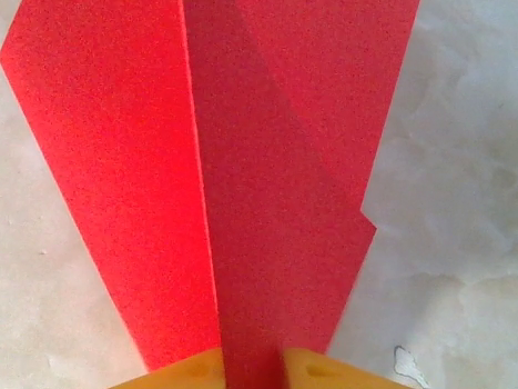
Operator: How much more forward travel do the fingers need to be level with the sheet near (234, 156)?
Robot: 1.2in
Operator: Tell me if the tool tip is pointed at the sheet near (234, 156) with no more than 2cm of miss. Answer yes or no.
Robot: no
